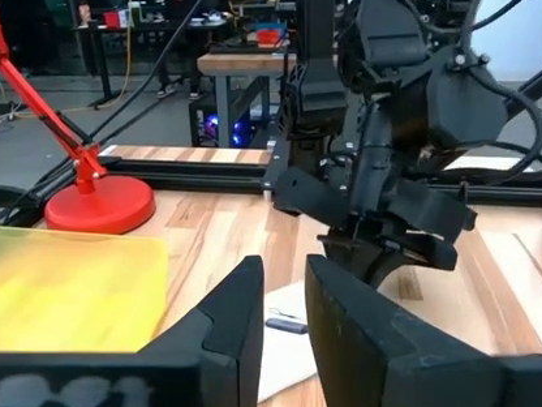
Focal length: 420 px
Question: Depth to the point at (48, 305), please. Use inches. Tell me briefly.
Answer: Around 16.3 inches.

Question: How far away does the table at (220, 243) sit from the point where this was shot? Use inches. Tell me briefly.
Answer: Maybe 20.5 inches.

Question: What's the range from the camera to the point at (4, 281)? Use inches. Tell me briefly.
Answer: Approximately 17.3 inches.

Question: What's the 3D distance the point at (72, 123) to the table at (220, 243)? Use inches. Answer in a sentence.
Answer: They're about 10.5 inches apart.

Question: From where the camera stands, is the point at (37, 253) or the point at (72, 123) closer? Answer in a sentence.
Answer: The point at (37, 253) sits closer.

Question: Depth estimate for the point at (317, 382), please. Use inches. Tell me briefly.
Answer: Roughly 13.3 inches from the viewpoint.

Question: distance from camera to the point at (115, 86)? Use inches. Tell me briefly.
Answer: 176.7 inches from the camera.

